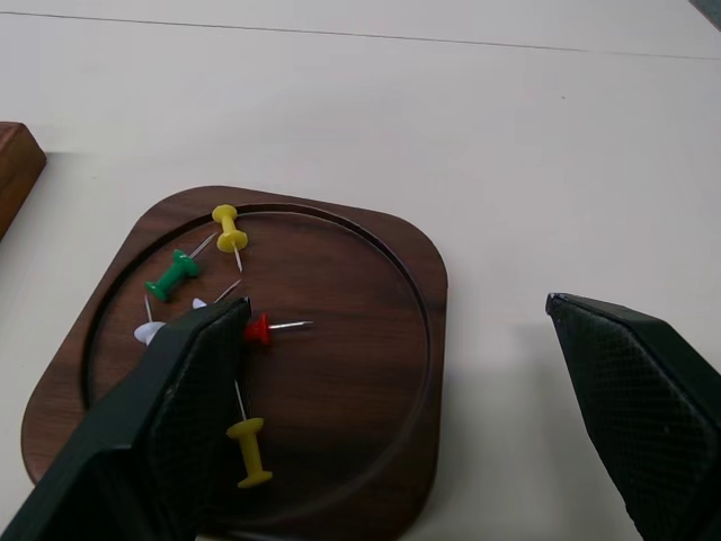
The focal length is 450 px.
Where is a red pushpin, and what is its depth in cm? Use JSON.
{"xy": [256, 331], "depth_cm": 11.3}
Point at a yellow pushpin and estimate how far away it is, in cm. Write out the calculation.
Location: (243, 431)
Edge pixels: (237, 382), (254, 485)
Size in the image = sqrt((254 - 237)^2 + (485 - 382)^2) = 104 px
Actual size ≈ 2.4 cm
Distance = focal length * actual size / size in the image = 450 * 2.4 / 104 = 10.4 cm
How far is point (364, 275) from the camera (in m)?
0.127
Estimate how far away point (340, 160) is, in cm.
16.5
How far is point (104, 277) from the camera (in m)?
0.121
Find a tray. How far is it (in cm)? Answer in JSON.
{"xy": [344, 389], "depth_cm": 10.6}
